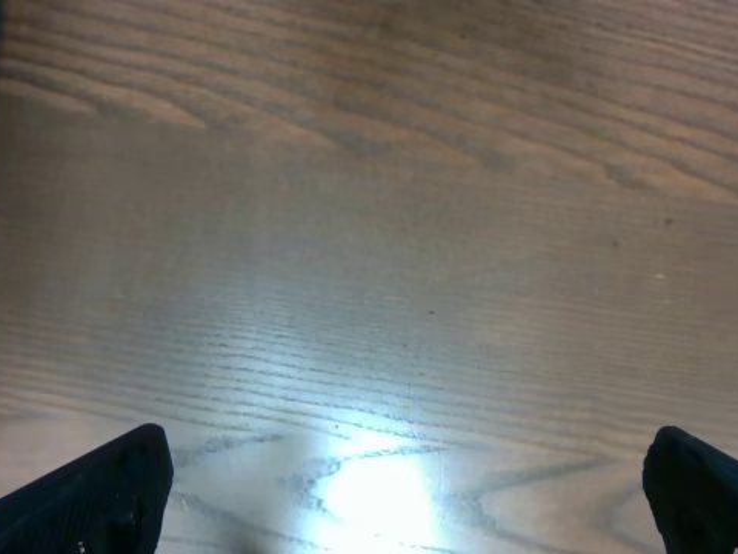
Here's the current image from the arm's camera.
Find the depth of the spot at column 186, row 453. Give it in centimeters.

Roughly 32.0 cm.

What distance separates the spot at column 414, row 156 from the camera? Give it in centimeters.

Roughly 29.7 cm.

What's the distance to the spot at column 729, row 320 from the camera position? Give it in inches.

Roughly 12.5 in.

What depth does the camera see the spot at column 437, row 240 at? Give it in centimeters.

Roughly 30.5 cm.

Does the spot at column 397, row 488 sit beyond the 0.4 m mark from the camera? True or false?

False.

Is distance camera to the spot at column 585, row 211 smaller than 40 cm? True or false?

True.

